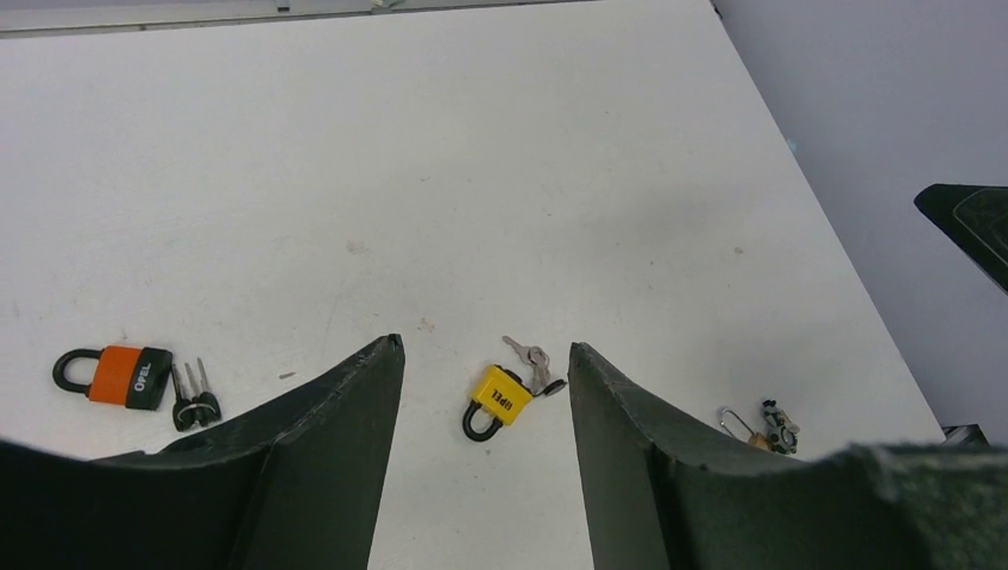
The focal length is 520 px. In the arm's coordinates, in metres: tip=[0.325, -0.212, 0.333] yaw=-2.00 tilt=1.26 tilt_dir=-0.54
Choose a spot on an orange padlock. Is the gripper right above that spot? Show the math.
Orange padlock: at (117, 373)
Where the gripper would land: (369, 436)
Offset right in the image ~ -0.187 m
Offset up in the image ~ 0.036 m
Image right, in the arm's axes = (cos(yaw), sin(yaw)) = (cos(-2.00), sin(-2.00)) = (-0.416, -0.909)
Image up, in the arm's axes = (-sin(yaw), cos(yaw)) = (0.909, -0.416)
Move = offset right * image right + offset up * image up = -0.187 * (-0.416, -0.909) + 0.036 * (0.909, -0.416) = (0.111, 0.155) m
Goal = tip + move = (0.325, -0.212) + (0.111, 0.155) = (0.436, -0.057) m
Distance to move = sqrt(0.111**2 + 0.155**2) = 0.191 m
Lined up (within 0.02 m)? 0.191 >= 0.02, so no
